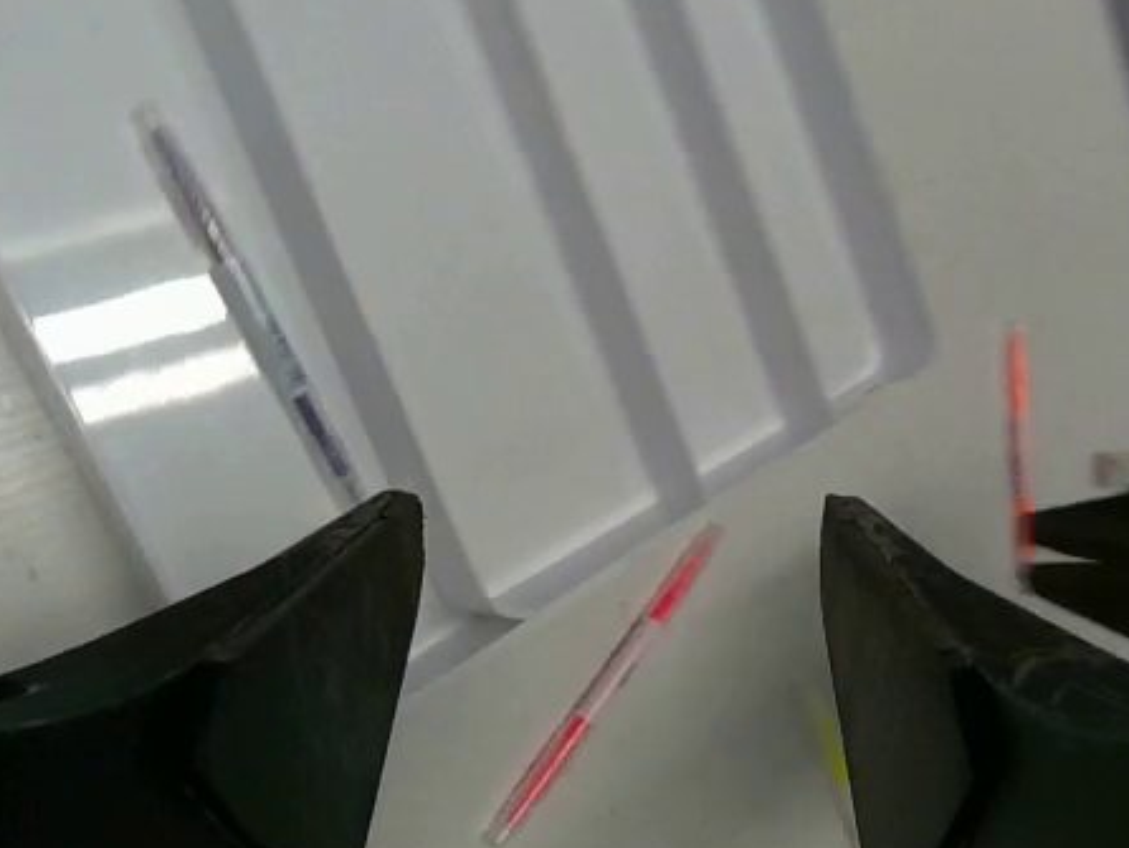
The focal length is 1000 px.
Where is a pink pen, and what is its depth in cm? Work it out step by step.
Location: (608, 679)
Opposite edges: (493, 843), (716, 527)
Apparent size = √((716 − 493)² + (843 − 527)²) = 387 px
Actual size ≈ 15.4 cm
Distance from the camera = focal length × actual size / apparent size = 1000 × 15.4 / 387 = 39.8 cm
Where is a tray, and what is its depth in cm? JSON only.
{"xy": [368, 117], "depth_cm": 35.4}
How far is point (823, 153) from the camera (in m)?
0.479
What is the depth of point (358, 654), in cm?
11.7
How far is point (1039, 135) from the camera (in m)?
0.609
